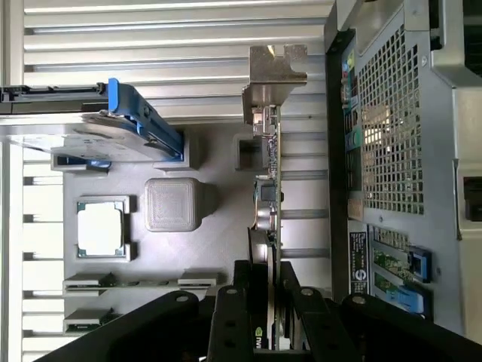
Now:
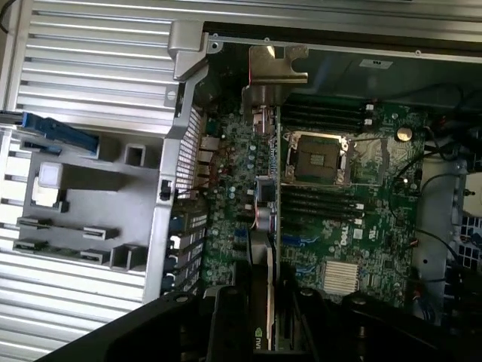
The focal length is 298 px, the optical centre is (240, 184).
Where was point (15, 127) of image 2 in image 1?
[80, 118]
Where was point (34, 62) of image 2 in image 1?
[39, 35]
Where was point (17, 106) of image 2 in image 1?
hidden
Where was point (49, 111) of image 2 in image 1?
hidden
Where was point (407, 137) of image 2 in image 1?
out of view
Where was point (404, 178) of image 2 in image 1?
out of view
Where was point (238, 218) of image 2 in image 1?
hidden
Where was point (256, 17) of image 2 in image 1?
out of view
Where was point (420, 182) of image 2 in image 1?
out of view
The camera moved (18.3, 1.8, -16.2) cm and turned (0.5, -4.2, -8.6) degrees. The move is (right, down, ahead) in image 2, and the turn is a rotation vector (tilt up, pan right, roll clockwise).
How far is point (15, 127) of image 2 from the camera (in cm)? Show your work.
In image 1: (80, 118)
Lens distortion: small
Corrected for the turn = (80, 118) rotated by (-0.5, 4.2, 8.6) degrees = (118, 102)
Disparity in x = 118 - 15 = 103 px
Pixels from centre = 118 - 240 = -122 px
Depth = (focal length × move right - pixels from centre × move ahead) / disparity = (298 × 18.3 - (-122) × (-16.2)) / 103 = (5453.4 - 1976.4) / 103 = 3477 / 103 = 33.8 cm
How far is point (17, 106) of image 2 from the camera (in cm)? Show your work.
In image 1: hidden, so can't triangulate
Depth by eye ≈ 49.5 cm
